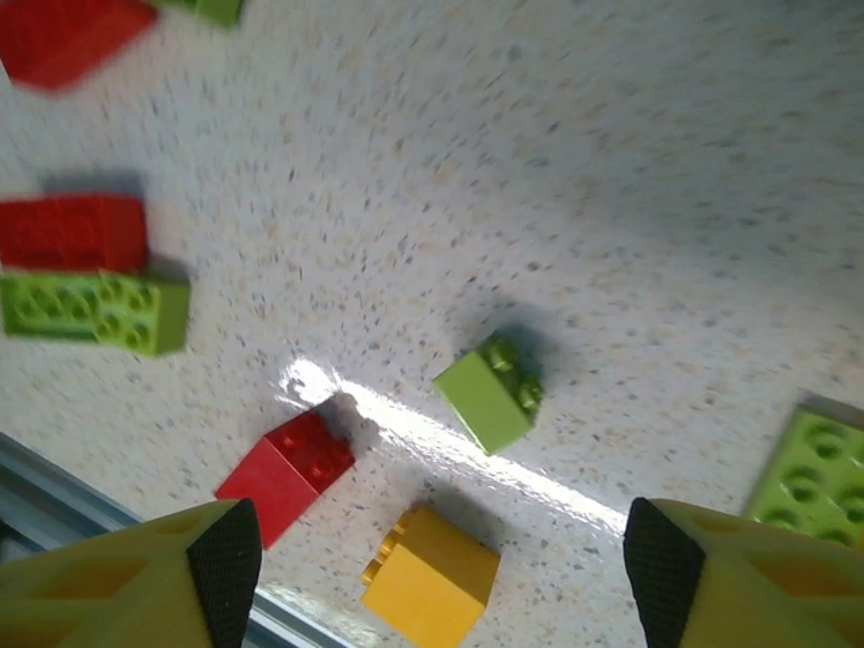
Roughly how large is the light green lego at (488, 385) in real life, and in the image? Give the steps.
True size ~ 3.1 cm
Edges: (467, 355), (524, 434)
Size in pixels = sqrt((524 - 467)**2 + (434 - 355)**2) = 97 px
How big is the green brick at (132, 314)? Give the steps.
True size ~ 3.6 cm
Edges: (99, 311), (186, 321)
Size in pixels = sqrt((186 - 99)**2 + (321 - 311)**2) = 88 px
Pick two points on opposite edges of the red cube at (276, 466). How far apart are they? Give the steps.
True size ~ 3.1 cm
Edges: (255, 445), (312, 502)
Size in pixels = sqrt((312 - 255)**2 + (502 - 445)**2) = 81 px
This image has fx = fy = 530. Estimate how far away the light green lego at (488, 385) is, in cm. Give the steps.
Depth = focal length * true size / size in pixels = 530 * 3.1 / 97 = 16.9 cm
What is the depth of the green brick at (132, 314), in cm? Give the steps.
Depth = focal length * true size / size in pixels = 530 * 3.6 / 88 = 21.7 cm
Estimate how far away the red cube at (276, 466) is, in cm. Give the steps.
Depth = focal length * true size / size in pixels = 530 * 3.1 / 81 = 20.3 cm
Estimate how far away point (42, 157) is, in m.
0.249
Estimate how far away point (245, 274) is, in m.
0.227
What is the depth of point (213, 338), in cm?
23.6
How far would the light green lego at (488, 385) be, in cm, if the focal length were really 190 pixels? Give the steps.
Depth = focal length * true size / size in pixels = 190 * 3.1 / 97 = 6.1 cm
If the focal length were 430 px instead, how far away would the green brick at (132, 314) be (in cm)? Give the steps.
Depth = focal length * true size / size in pixels = 430 * 3.6 / 88 = 17.6 cm
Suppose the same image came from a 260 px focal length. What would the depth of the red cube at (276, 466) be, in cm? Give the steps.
Depth = focal length * true size / size in pixels = 260 * 3.1 / 81 = 10.0 cm
